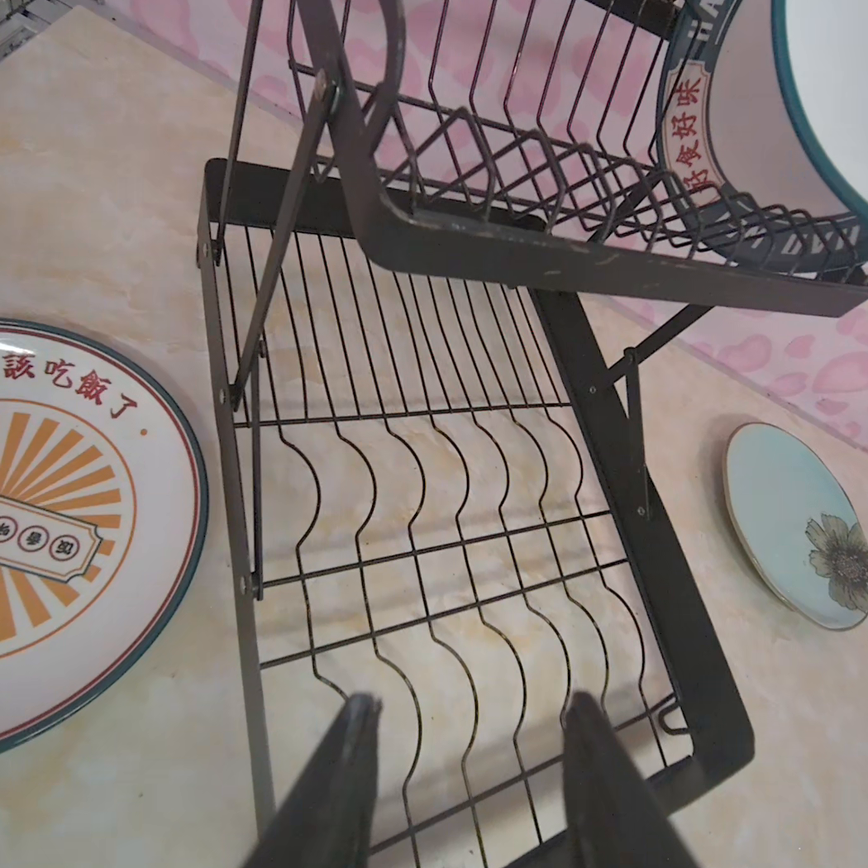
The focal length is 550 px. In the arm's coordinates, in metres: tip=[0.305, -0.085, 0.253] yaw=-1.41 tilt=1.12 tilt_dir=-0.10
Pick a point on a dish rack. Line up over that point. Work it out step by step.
Dish rack: at (463, 571)
Where the gripper would land: (239, 771)
Offset right in the image ≈ 0.118 m
Offset up in the image ≈ 0.109 m
Image right, in the arm's axes = (cos(yaw), sin(yaw)) = (cos(-1.41), sin(-1.41)) = (0.160, -0.987)
Image up, in the arm's axes = (-sin(yaw), cos(yaw)) = (0.987, 0.160)
Move = offset right · image right + offset up · image up = 0.118 · (0.160, -0.987) + 0.109 · (0.987, 0.160) = (0.126, -0.099) m
Target = tip + move = (0.305, -0.085) + (0.126, -0.099) = (0.431, -0.184) m
Distance to move = √(0.126² + (-0.099)²) = 0.160 m
Lined up before moving (within 0.02 m)? 0.160 ≥ 0.02, so no
